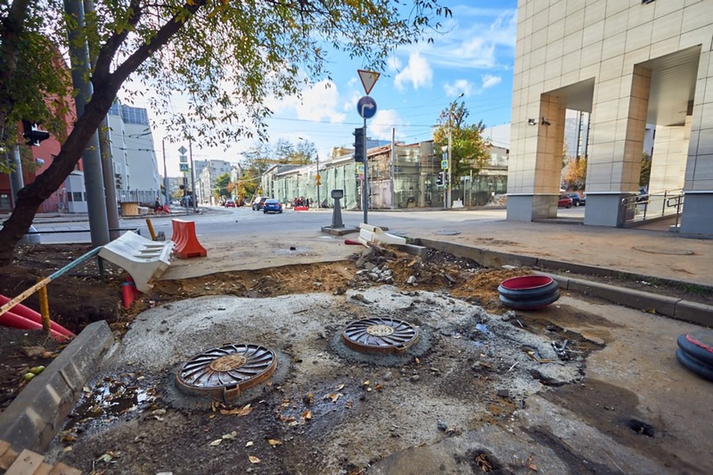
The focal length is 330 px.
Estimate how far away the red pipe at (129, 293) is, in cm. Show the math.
Endpoints: (127, 281), (129, 309)
Real span ≈ 37.2 cm
Span in pixels = √((129 - 127)² + (309 - 281)²) = 28 px
Depth = focal length × real span / span in pixels = 330 × 37.2 / 28 = 438.4 cm
